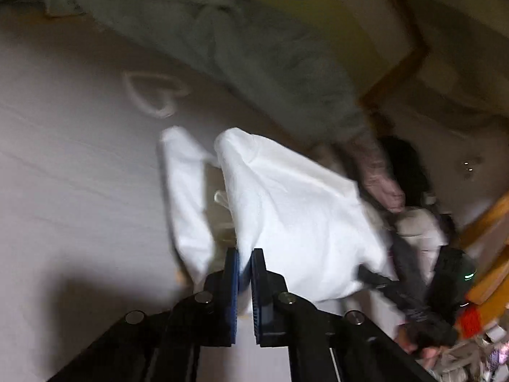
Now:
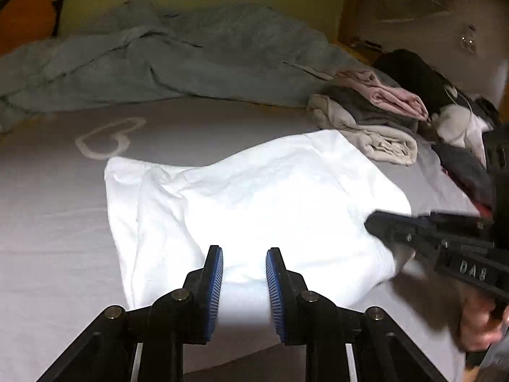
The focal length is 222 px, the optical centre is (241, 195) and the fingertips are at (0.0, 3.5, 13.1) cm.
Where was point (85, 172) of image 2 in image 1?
[130, 117]
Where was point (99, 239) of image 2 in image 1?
[147, 200]
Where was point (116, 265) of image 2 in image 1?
[166, 233]
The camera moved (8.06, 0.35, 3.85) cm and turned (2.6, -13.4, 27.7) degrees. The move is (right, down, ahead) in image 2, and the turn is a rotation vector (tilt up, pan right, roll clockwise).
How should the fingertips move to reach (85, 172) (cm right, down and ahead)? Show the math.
Same point in image 1: (130, 117)
Lens distortion: too large to triangulate
Depth: about 19.9 cm
Right of the camera: about -17.1 cm
Down from the camera: about -2.5 cm
Offset = (right, down, depth) - fingertips = (-17.1, -2.5, 19.9) - (0.0, 3.5, 13.1) = (-17.1, -6.0, 6.8) cm
Between the fingers? no
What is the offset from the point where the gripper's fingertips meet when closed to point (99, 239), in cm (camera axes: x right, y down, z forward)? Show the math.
Same point in image 1: (147, 200)
Lens distortion: too large to triangulate
Depth: about 13.8 cm
Right of the camera: about -10.5 cm
Down from the camera: about 3.3 cm
Offset = (right, down, depth) - fingertips = (-10.5, 3.3, 13.8) - (0.0, 3.5, 13.1) = (-10.5, -0.2, 0.7) cm
Between the fingers? no
